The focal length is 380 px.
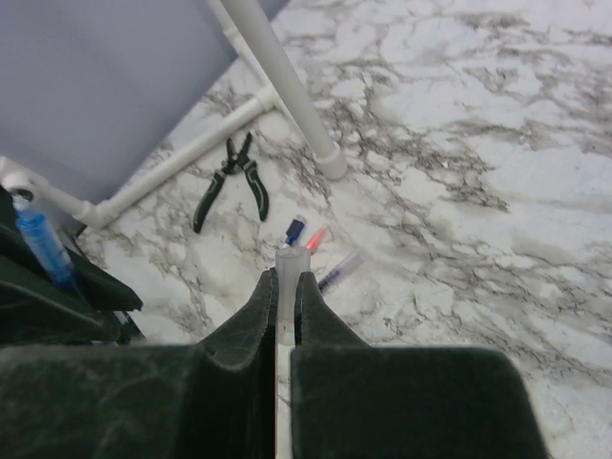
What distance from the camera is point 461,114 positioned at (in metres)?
0.46

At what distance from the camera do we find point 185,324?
48.1 centimetres

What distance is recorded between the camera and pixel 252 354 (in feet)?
0.23

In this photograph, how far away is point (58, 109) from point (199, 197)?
0.865 feet

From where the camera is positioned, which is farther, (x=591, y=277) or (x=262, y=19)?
(x=591, y=277)

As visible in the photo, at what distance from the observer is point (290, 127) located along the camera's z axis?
0.56 m

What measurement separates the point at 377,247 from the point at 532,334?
0.17 m

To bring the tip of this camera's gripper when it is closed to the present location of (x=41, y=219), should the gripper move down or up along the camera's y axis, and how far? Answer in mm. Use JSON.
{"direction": "up", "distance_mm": 24}

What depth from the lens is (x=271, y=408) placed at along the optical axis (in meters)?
0.06

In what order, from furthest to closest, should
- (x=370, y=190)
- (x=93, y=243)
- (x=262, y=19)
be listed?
(x=93, y=243) > (x=370, y=190) > (x=262, y=19)

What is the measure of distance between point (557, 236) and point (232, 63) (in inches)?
23.73

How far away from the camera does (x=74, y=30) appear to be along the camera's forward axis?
0.55m

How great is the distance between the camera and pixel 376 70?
55.1 cm

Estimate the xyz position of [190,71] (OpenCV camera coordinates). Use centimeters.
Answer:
(-22.2, -30.2, 69.9)

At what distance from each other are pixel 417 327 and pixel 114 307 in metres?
0.29

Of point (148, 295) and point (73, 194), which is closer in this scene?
point (148, 295)

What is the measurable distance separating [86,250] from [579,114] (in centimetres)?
72.1

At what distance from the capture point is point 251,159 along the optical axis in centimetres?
56.6

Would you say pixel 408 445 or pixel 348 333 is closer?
pixel 408 445

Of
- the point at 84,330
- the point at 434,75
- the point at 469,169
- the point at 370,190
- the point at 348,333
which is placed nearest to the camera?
the point at 348,333

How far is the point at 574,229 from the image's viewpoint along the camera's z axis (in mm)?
359

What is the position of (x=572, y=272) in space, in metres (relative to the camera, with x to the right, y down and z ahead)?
(0.244, 0.037, 0.344)

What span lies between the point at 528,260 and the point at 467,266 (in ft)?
0.18

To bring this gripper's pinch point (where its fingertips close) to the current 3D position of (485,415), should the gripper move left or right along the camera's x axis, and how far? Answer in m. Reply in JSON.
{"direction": "right", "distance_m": 0.020}

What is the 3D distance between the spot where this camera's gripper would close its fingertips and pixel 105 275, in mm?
90

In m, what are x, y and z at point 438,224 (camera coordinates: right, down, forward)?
(0.143, -0.009, 0.413)

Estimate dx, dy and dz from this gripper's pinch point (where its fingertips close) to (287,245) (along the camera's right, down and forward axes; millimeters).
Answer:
(-21, -3, 316)
